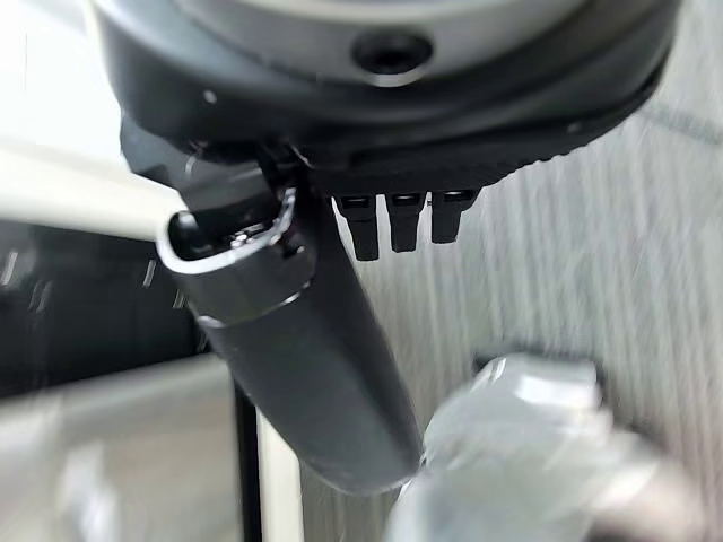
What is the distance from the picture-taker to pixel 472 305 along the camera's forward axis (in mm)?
656

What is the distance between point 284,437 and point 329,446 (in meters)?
0.014

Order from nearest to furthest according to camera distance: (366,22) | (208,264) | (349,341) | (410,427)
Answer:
(366,22), (208,264), (349,341), (410,427)

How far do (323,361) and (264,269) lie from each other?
1.13 inches

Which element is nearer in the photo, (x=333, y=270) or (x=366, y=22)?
(x=366, y=22)

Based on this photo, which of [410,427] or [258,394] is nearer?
[258,394]

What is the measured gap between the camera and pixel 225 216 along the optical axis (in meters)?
0.062

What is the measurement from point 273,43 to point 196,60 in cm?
1.1

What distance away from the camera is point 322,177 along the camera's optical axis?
0.210ft

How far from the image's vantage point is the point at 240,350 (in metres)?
0.073

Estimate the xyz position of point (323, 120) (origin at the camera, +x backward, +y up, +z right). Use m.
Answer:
(-0.048, 0.023, -0.005)

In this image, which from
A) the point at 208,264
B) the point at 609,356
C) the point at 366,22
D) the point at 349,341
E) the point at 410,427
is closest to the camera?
the point at 366,22

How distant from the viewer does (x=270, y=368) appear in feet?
0.255

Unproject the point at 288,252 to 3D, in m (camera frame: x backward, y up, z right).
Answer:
(-0.062, 0.006, -0.013)

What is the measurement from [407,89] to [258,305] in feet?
0.146

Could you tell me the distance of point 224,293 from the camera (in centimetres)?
6.3

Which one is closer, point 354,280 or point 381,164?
point 381,164

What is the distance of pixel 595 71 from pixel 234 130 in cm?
5.1

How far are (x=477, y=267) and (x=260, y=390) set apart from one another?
626 millimetres

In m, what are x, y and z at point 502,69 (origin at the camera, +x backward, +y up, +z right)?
(-0.044, 0.028, 0.018)

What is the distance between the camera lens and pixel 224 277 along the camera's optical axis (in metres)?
0.061

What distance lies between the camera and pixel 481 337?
2.119ft

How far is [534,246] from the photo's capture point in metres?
0.603
